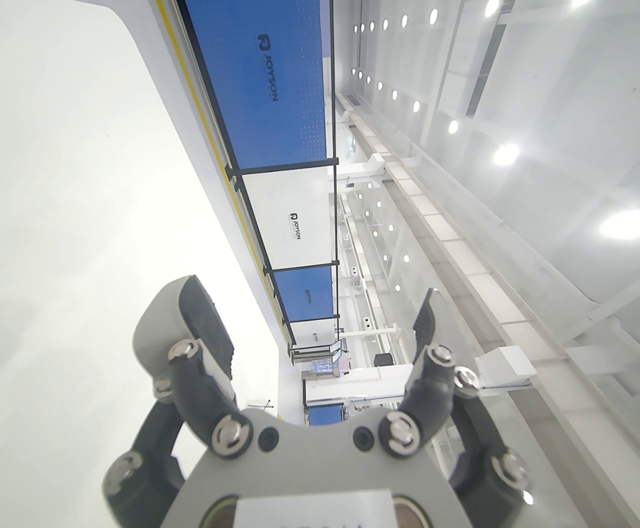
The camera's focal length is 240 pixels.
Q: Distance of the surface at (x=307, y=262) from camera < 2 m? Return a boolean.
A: false
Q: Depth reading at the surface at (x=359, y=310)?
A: roughly 6.08 m
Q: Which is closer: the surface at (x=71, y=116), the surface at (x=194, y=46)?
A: the surface at (x=71, y=116)
